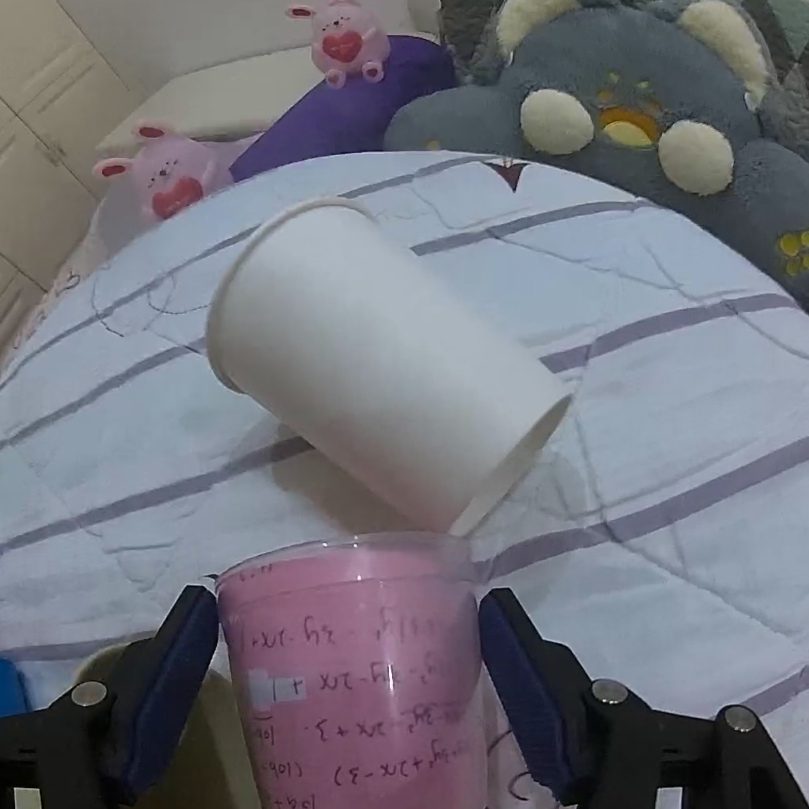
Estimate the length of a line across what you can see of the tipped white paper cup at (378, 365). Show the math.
Physical size: about 5.4 cm
Opposite edges: (311, 444), (446, 287)
Apparent size = sqrt((446 - 311)^2 + (444 - 287)^2) = 207 px
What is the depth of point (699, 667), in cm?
10.4
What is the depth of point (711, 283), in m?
0.138
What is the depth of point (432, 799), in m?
0.086
